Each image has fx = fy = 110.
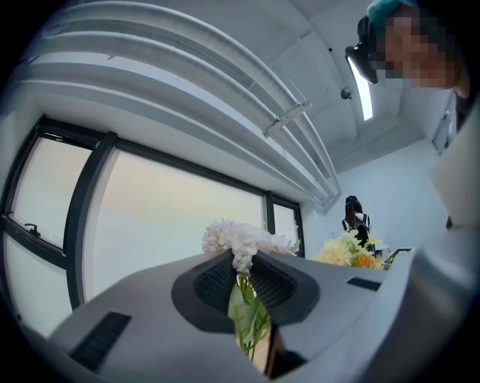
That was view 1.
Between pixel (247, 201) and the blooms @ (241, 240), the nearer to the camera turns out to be the blooms @ (241, 240).
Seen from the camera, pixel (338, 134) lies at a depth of 200 centimeters.
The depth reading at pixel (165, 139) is 64 centimeters.
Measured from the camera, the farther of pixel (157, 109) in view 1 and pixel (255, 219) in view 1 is pixel (255, 219) in view 1.
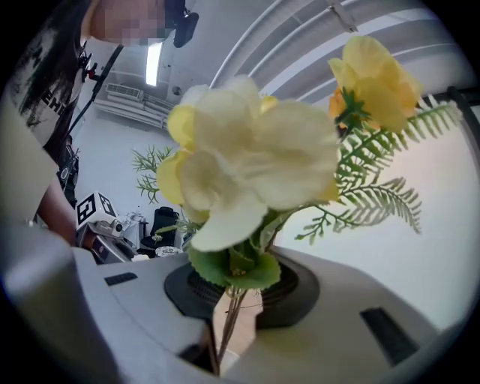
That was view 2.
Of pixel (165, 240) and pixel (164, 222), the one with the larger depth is pixel (164, 222).
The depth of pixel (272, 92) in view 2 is 70 centimeters.
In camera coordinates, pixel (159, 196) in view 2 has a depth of 207 centimeters.
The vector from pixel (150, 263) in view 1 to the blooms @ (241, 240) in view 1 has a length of 83 centimeters.
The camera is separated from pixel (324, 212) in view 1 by 227 centimeters.
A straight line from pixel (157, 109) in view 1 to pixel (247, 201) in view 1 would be 114 centimeters long.
